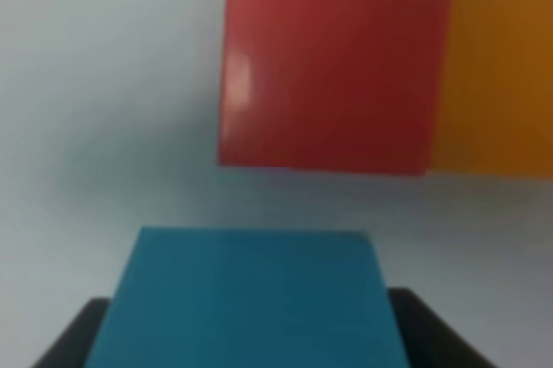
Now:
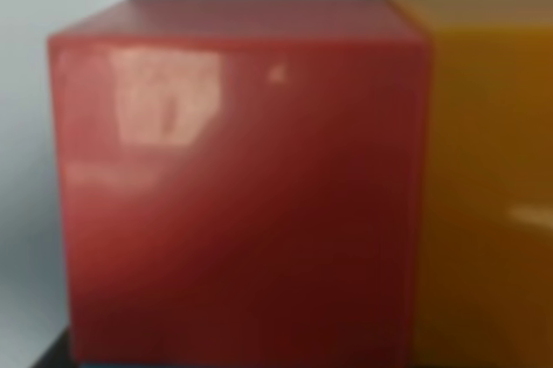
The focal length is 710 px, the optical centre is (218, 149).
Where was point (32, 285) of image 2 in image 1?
[143, 208]
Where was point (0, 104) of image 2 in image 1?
[117, 84]
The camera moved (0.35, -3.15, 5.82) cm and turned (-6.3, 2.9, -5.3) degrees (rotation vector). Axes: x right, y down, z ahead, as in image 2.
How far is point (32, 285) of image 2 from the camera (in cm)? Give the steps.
Match in image 1: (143, 208)
Lens distortion: small
With the camera's turn undone = (143, 208) rotated by (6.3, -2.9, 5.3) degrees = (105, 121)
Disparity in y = 121 - 285 = -164 px
Pixels from centre = 121 - 149 = -28 px
Depth = (focal length * move down - pixels from centre * move ahead) / disparity = (710 * (-3.15) - (-28) * 5.82) / (-164) = (-2236.5 - (-162.96)) / (-164) = -2073.54 / (-164) = 12.6 cm
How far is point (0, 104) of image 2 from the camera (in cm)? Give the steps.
Match in image 1: (117, 84)
Lens distortion: small
With the camera's turn undone = (117, 84) rotated by (6.3, -2.9, 5.3) degrees = (88, -8)
Disparity in y = -8 - 104 = -112 px
Pixels from centre = -8 - 149 = -157 px
Depth = (focal length * move down - pixels from centre * move ahead) / disparity = (710 * (-3.15) - (-157) * 5.82) / (-112) = (-2236.5 - (-913.74)) / (-112) = -1322.76 / (-112) = 11.8 cm
